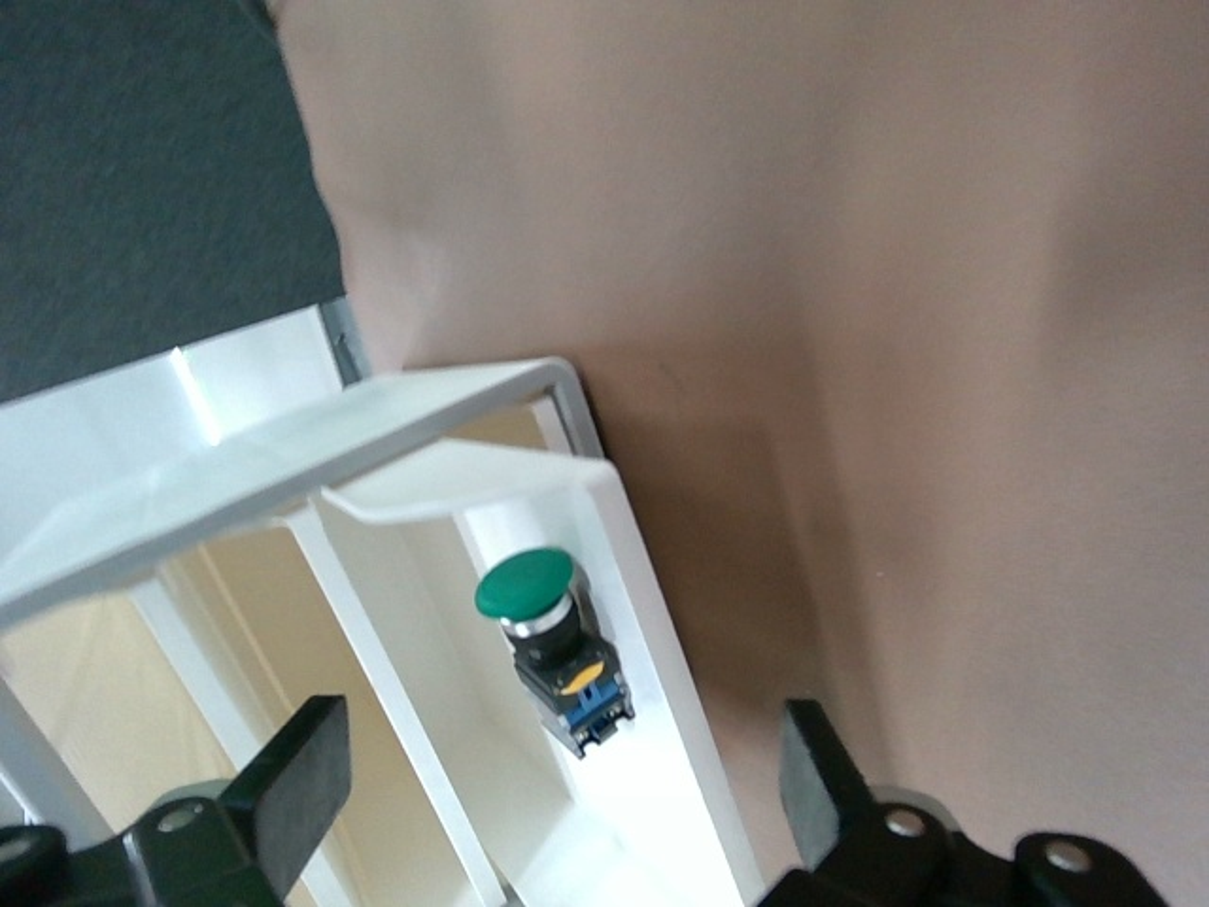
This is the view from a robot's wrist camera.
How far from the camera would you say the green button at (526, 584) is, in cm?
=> around 27.0 cm
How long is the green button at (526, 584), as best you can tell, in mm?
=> around 39 mm
